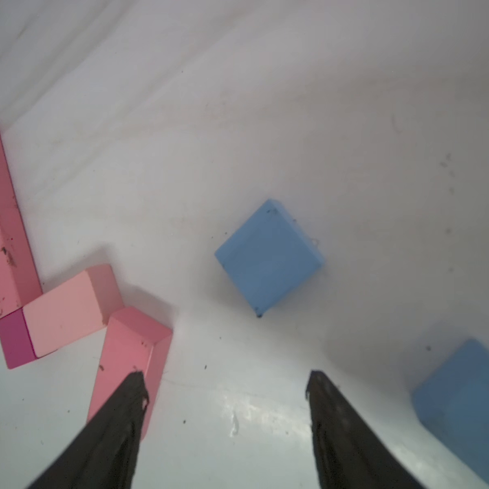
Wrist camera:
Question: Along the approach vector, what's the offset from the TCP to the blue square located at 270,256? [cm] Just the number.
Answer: 2.5

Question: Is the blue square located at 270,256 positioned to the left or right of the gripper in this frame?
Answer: right

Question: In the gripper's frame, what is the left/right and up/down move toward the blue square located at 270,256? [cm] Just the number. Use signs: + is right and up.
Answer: [1.6, 3.6]

